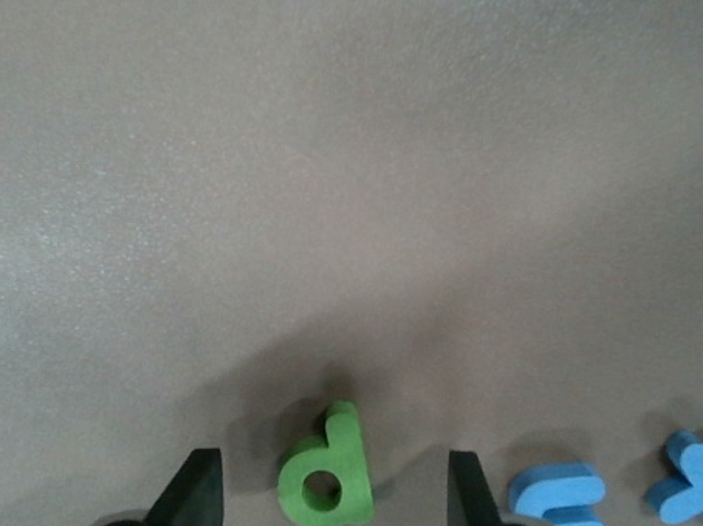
Query: What's the spatial distance between the spot at <130, 415> and the spot at <27, 17>?
[A] 262 mm
[B] 162 mm
[C] 101 mm
[D] 63 mm
Result: [C] 101 mm
Query: the spot at <27, 17> or the spot at <640, 500> nearer to camera
[A] the spot at <640, 500>
[B] the spot at <27, 17>
Result: [B] the spot at <27, 17>
Query: How far does the spot at <550, 432> sit from the spot at <59, 466>?
[A] 45 mm
[B] 133 mm
[C] 78 mm
Result: [B] 133 mm
Query: At what distance from the camera does the spot at <493, 150> appear?
[A] 146 mm
[B] 73 mm
Result: [A] 146 mm
Query: distance the spot at <493, 150> and the spot at <640, 500>
[A] 106 mm
[B] 52 mm
[C] 25 mm
[D] 12 mm
Result: [A] 106 mm
Query: In this picture, how far from the camera is the spot at <166, 195>?
[A] 101 mm
[B] 149 mm
Result: [B] 149 mm
